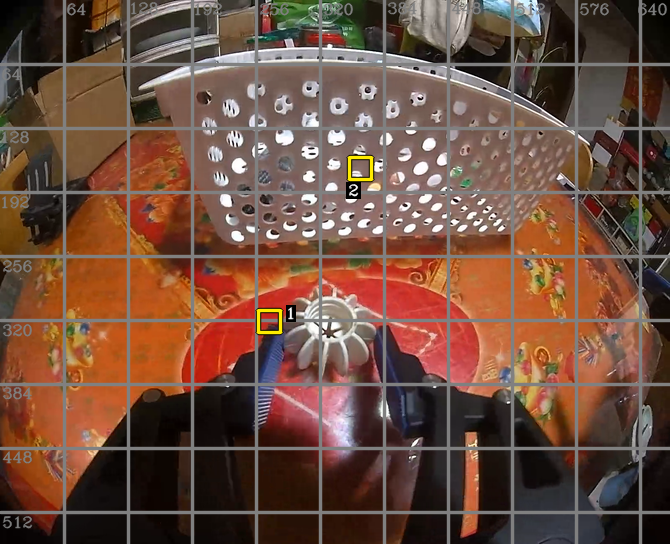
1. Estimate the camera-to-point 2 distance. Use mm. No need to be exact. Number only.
123
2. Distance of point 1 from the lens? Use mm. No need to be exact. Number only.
145
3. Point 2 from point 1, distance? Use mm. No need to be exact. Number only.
99
